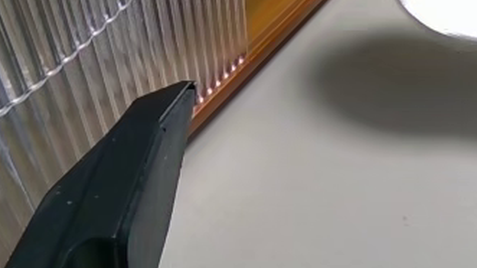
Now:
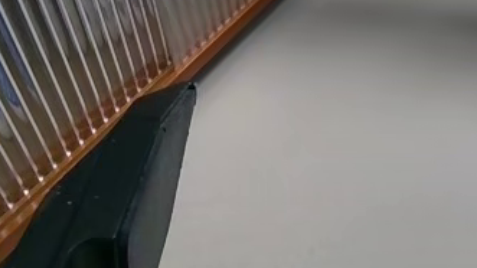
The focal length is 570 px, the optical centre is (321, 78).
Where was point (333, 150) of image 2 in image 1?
[336, 209]
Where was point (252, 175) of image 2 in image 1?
[253, 236]
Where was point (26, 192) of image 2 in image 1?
hidden
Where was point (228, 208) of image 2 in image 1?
out of view
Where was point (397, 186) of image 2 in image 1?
[402, 248]
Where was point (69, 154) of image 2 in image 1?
hidden
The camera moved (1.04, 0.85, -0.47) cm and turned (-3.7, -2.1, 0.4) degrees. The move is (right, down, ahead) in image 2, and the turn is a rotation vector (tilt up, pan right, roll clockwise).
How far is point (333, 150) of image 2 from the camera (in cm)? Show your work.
Match in image 1: (336, 209)
Lens distortion: small
With the camera's turn undone = (336, 209) rotated by (3.7, 2.1, -0.4) degrees = (357, 171)
Shift in x = 357 − 333 = 24 px
Pixels from centre = 357 − 321 = 36 px
Depth = (focal length × move right − pixels from centre × move ahead) ÷ shift = (570 × 1.04 − 36 × (-0.47)) ÷ 24 = (592.8 − (-16.92)) ÷ 24 = 609.72 ÷ 24 = 25.4 cm
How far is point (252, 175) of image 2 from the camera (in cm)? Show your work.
Match in image 1: (253, 236)
Lens distortion: small
With the camera's turn undone = (253, 236) rotated by (3.7, 2.1, -0.4) degrees = (276, 197)
Shift in x = 276 − 252 = 24 px
Pixels from centre = 276 − 321 = -45 px
Depth = (focal length × move right − pixels from centre × move ahead) ÷ shift = (570 × 1.04 − (-45) × (-0.47)) ÷ 24 = (592.8 − 21.15) ÷ 24 = 571.65 ÷ 24 = 23.8 cm
